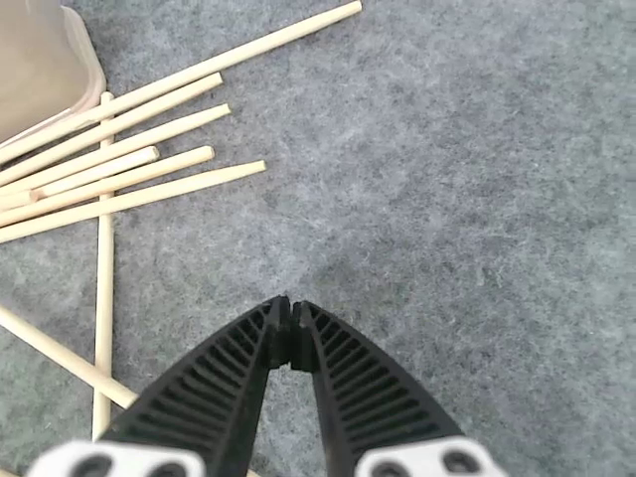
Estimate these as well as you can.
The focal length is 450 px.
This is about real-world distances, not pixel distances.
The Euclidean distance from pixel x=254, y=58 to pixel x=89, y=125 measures 7.8 cm.
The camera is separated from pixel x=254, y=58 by 19.7 cm.
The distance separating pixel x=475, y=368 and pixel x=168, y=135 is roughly 14.9 cm.
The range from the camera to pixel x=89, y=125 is 19.6 cm.
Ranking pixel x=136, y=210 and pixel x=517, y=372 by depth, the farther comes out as pixel x=136, y=210.
